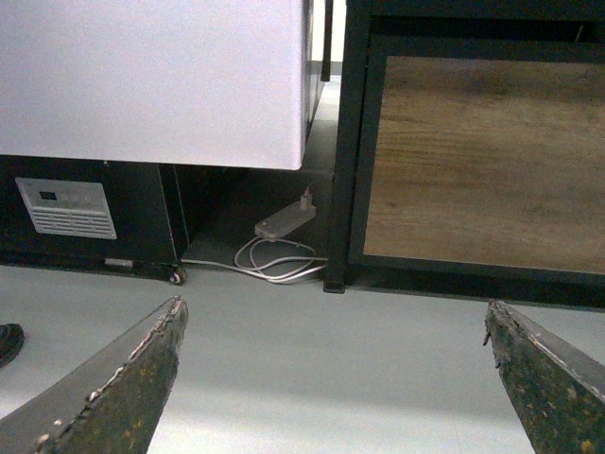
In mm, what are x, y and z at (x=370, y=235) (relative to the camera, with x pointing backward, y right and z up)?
(-814, 147, -11)

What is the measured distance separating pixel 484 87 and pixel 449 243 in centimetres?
31.8

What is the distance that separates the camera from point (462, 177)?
0.74 metres

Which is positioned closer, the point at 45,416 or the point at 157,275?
the point at 45,416

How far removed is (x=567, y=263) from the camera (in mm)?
792

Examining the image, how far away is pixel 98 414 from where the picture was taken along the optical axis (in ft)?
0.21

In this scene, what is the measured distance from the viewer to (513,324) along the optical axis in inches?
3.48

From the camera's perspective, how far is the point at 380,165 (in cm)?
74.3

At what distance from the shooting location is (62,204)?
2.877 feet

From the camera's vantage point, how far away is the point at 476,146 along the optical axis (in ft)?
2.31

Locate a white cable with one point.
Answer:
(276, 278)

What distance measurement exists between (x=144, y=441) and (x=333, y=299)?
2.705 feet

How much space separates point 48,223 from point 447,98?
0.93 metres

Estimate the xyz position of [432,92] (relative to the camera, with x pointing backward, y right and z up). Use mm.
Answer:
(-666, 232, 247)

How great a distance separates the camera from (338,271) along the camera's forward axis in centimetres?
88.3

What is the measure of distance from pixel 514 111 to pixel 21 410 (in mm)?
768

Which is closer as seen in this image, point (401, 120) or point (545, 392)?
point (545, 392)

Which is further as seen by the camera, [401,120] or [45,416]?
[401,120]
